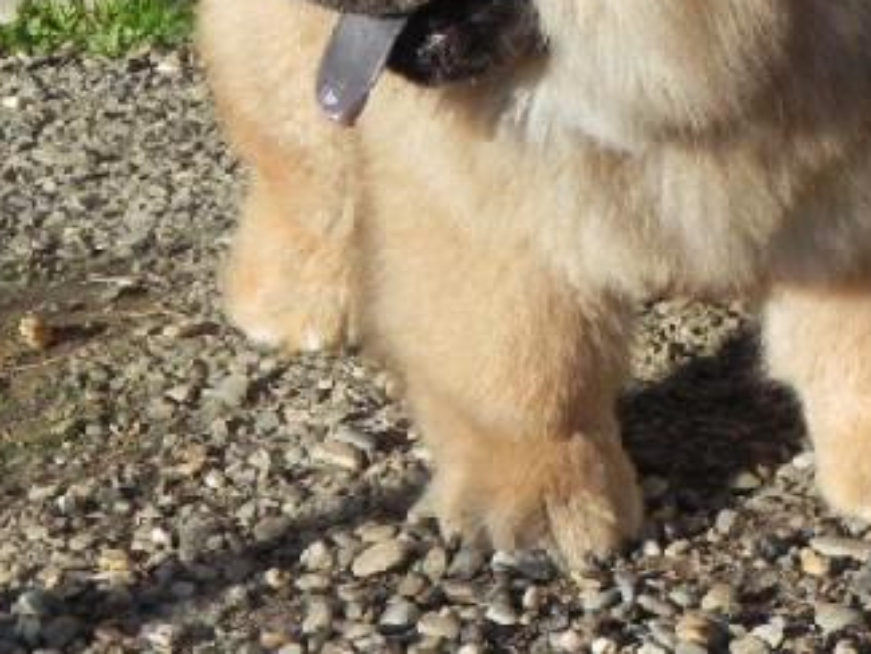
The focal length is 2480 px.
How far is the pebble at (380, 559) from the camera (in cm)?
287.7
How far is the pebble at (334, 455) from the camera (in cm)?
313.9
